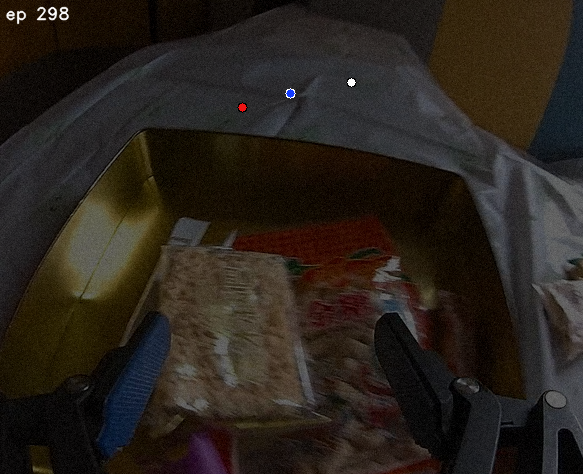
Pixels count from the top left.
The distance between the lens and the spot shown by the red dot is 36.0 centimetres.
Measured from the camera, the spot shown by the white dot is 43.0 centimetres away.
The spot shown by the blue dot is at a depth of 38.5 centimetres.
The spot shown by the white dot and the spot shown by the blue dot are 10.5 centimetres apart.
